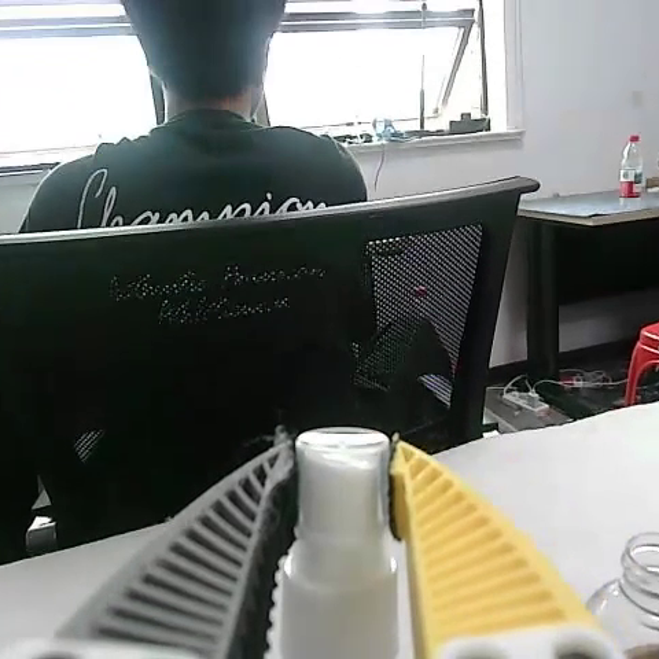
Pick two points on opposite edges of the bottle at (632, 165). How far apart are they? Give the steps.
Physical size: about 16.7 cm
Opposite edges: (632, 135), (632, 197)
Size in pixels = 197 - 135 = 62 px
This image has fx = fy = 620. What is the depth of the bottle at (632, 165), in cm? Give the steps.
Depth = focal length * physical size / size in pixels = 620 * 16.7 / 62 = 167.0 cm
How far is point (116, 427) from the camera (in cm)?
51.6
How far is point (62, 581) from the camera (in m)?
0.350
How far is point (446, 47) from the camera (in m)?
1.969
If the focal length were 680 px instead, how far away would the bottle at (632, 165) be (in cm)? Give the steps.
Depth = focal length * physical size / size in pixels = 680 * 16.7 / 62 = 183.2 cm
